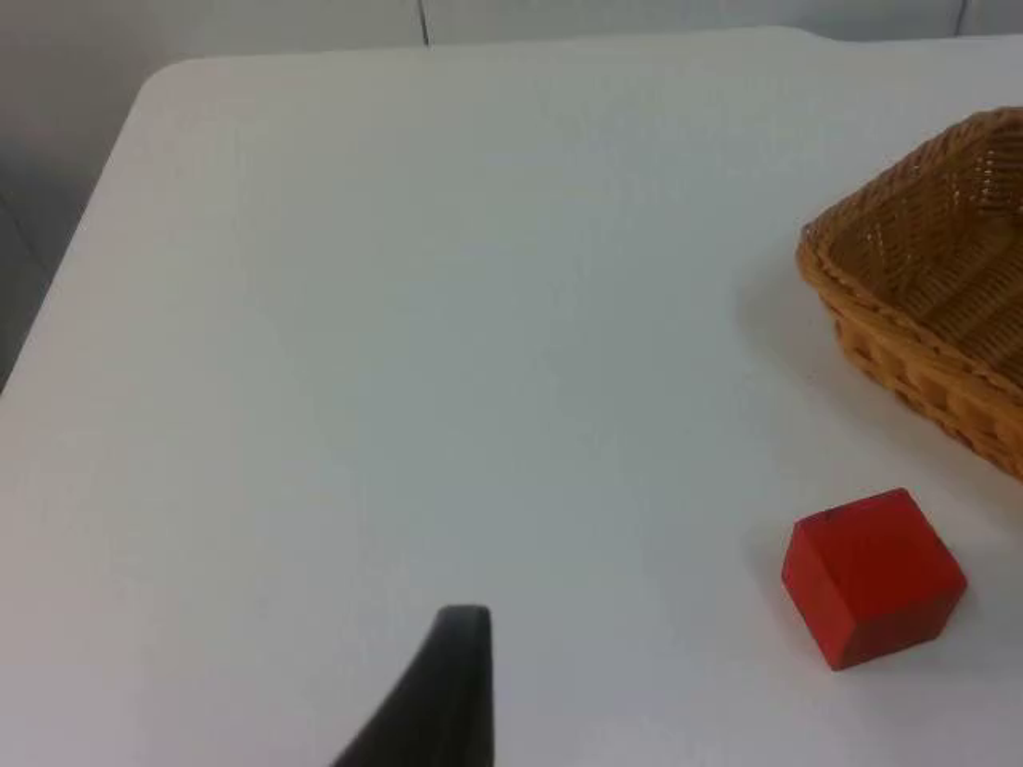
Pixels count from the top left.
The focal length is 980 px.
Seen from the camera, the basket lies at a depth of 538 mm.
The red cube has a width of 65 mm.
